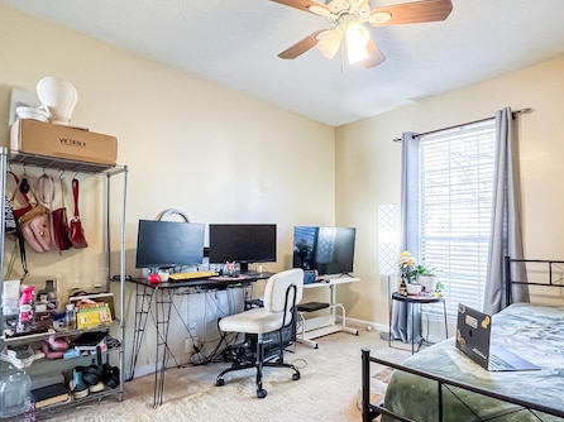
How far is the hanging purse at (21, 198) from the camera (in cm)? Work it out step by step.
Edge pixels: (13, 172), (19, 222)
Physical size ≈ 35.5 cm
Apparent size = √((19 − 13)² + (222 − 172)²) = 50 px
Focal length ≈ 350 px
Distance from the camera = focal length × physical size ÷ apparent size = 350 × 35.5 ÷ 50 = 248.5 cm
